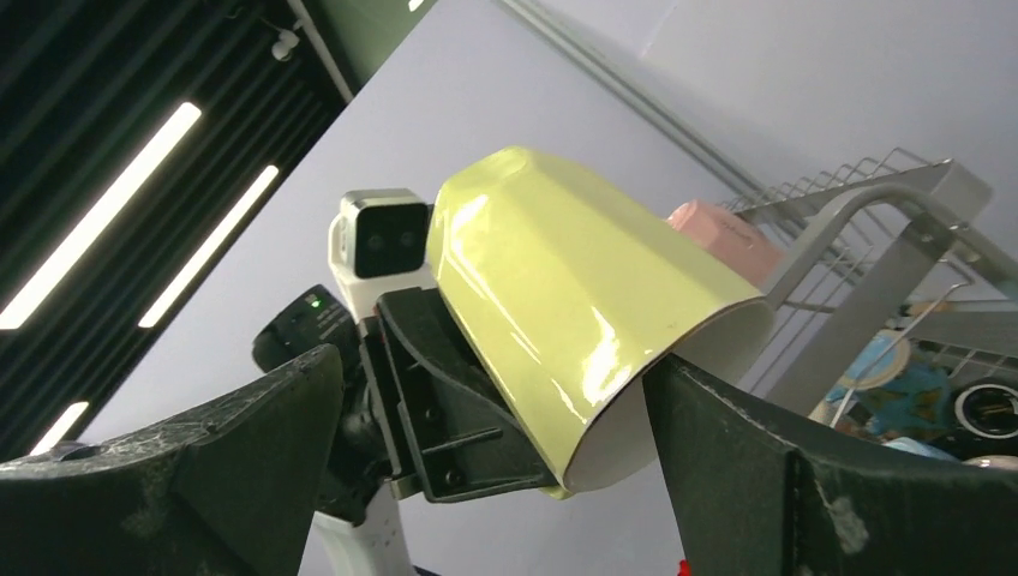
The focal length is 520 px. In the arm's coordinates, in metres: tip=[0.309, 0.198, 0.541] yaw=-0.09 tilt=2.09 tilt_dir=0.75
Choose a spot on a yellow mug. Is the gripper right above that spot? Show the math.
Yellow mug: pixel (581, 291)
Going straight down, the gripper lands at: (515, 376)
Offset right in the picture ≈ 0.030 m
Offset up in the picture ≈ -0.009 m (measured parallel to the ground, though from here the point appears above the landing spot)
Picture right, in the arm's axes = (cos(yaw), sin(yaw)) = (cos(-0.09), sin(-0.09)) = (0.996, -0.090)
Picture up, in the arm's axes = (-sin(yaw), cos(yaw)) = (0.090, 0.996)
Move = offset right * picture right + offset up * picture up = 0.030 * (0.996, -0.090) + (-0.009) * (0.090, 0.996) = (0.029, -0.012) m
Goal = tip + move = (0.309, 0.198) + (0.029, -0.012) = (0.338, 0.186) m
Distance to move = sqrt(0.029^2 + (-0.012)^2) = 0.031 m
Lined up (within 0.02 m)? 0.031 >= 0.02, so no
